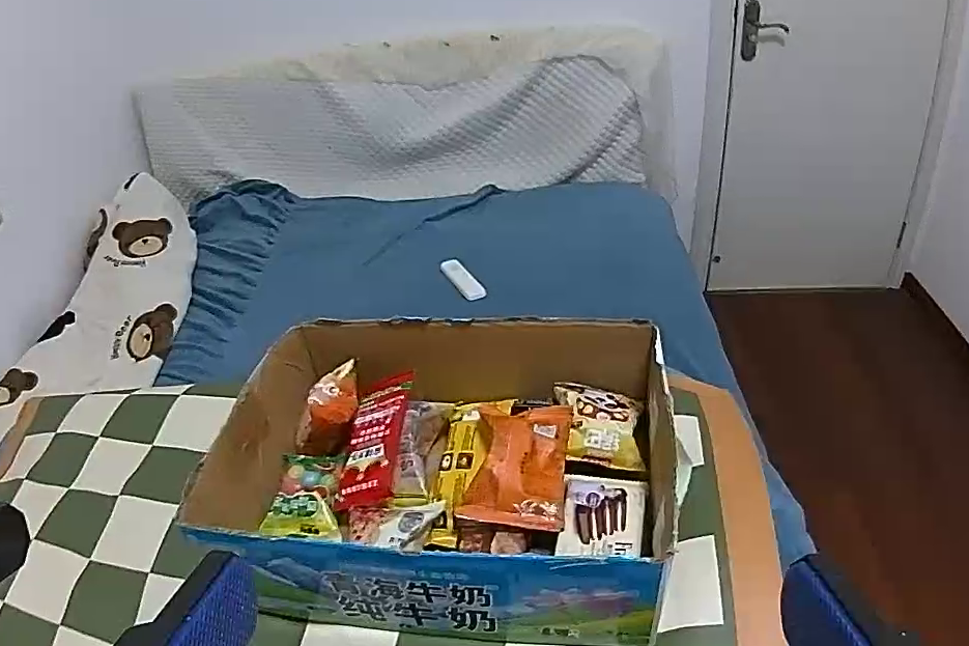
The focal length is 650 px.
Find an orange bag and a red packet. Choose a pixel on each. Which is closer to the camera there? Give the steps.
Orange bag: at (518, 485), depth ≈ 47.2 cm
Red packet: at (374, 439), depth ≈ 52.9 cm
Comparison: 47.2 < 52.9
Closer to the camera: orange bag
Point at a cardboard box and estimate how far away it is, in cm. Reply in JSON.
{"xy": [518, 598], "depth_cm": 38.4}
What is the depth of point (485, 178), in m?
1.722
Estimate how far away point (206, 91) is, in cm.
155.7
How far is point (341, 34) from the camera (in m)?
1.541
